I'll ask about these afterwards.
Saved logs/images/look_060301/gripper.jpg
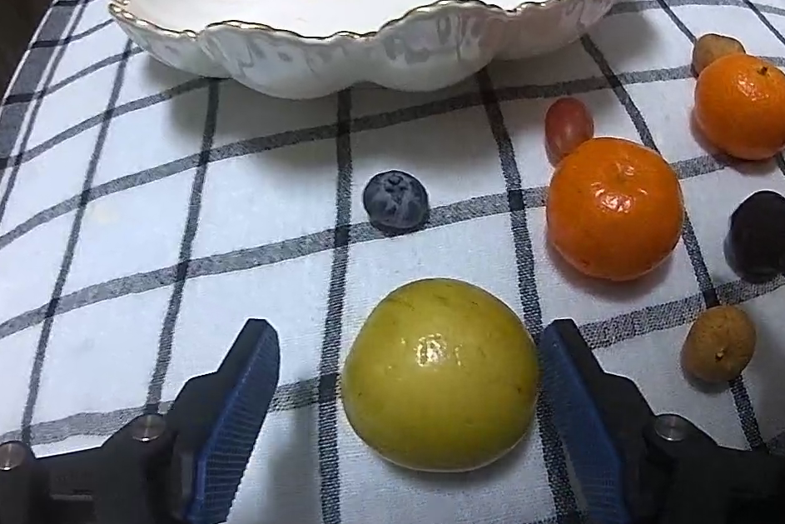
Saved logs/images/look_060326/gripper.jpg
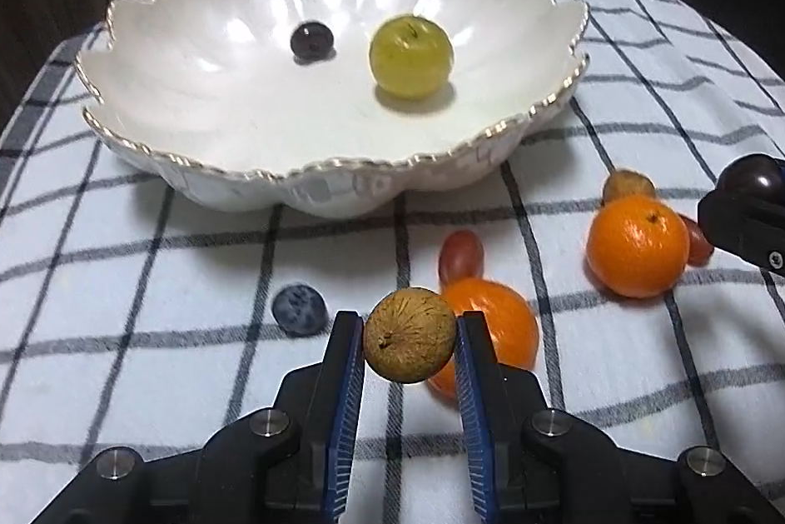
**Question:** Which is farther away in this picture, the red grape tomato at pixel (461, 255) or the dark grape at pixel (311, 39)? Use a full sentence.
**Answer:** Seen from the camera, of the red grape tomato at pixel (461, 255) and the dark grape at pixel (311, 39) the further one is the dark grape.

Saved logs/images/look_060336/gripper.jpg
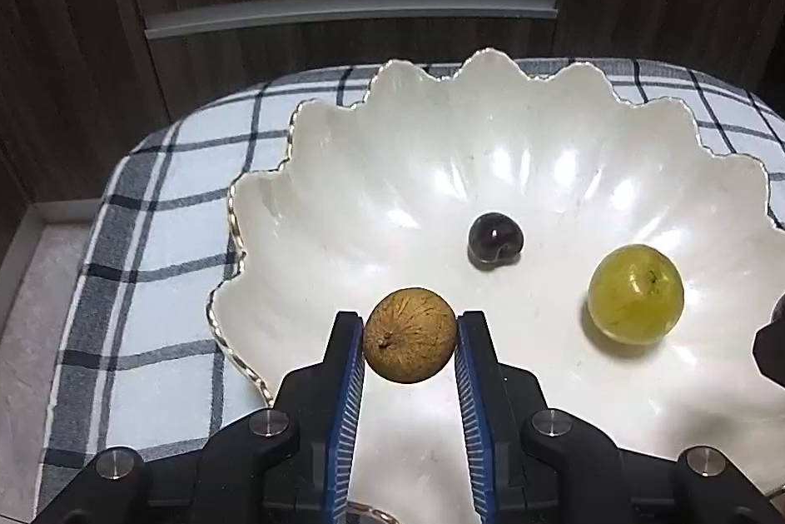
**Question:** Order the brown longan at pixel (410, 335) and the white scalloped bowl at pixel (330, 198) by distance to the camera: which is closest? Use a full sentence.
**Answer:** In this photo, of the brown longan at pixel (410, 335) and the white scalloped bowl at pixel (330, 198), the one closer to the camera is the brown longan.

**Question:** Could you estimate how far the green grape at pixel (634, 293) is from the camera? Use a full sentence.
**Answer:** From the viewpoint of this photo, the green grape at pixel (634, 293) is 21.1 cm away.

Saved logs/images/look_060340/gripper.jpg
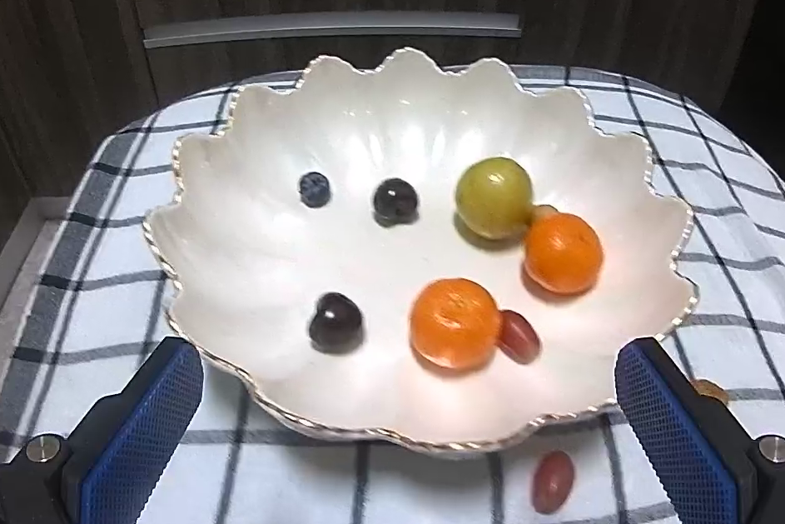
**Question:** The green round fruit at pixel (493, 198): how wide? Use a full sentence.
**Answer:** In reality, the green round fruit at pixel (493, 198) is 4.6 cm wide.

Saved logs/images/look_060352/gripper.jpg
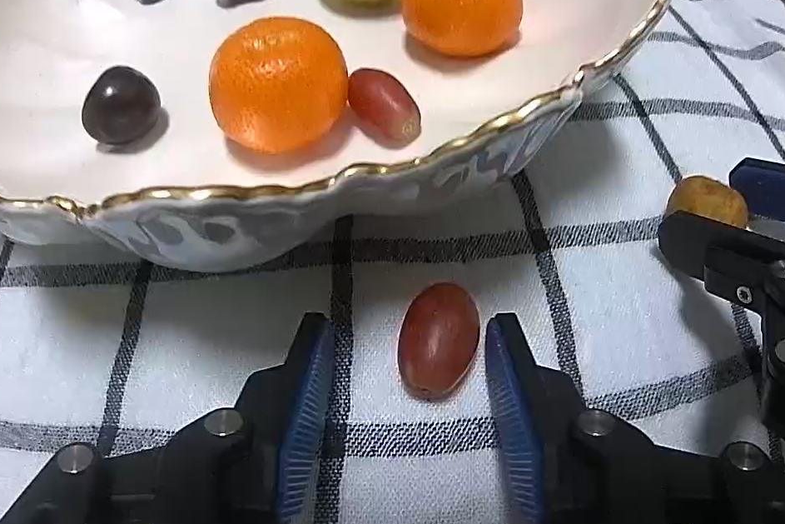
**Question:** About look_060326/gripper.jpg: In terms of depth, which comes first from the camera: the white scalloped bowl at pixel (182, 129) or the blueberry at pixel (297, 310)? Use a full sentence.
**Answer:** Out of the white scalloped bowl at pixel (182, 129) and the blueberry at pixel (297, 310), closest to the camera is the blueberry.

